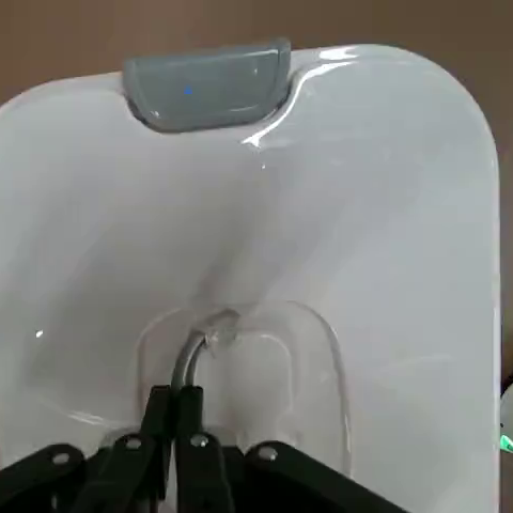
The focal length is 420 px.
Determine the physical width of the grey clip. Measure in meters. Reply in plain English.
Approximately 0.027 m.
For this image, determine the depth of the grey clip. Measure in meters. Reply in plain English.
I'd say 0.154 m.
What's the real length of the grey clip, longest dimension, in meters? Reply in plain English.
around 0.060 m
